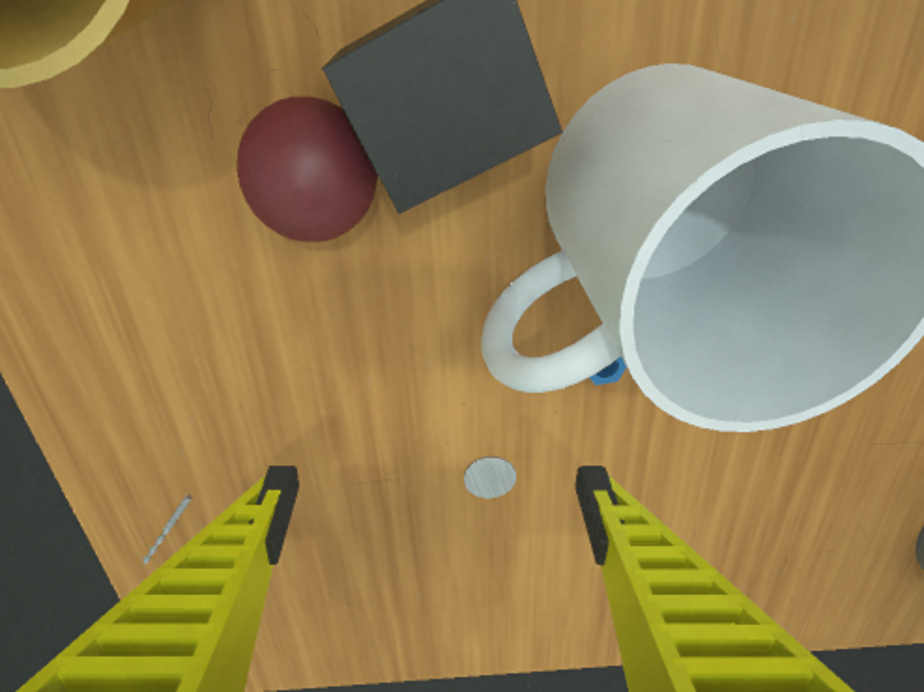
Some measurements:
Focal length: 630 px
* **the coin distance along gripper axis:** 99 millimetres
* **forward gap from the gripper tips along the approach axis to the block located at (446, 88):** 47 millimetres
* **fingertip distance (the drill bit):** 192 millimetres
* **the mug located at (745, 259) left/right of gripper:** Right
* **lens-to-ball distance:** 177 millimetres
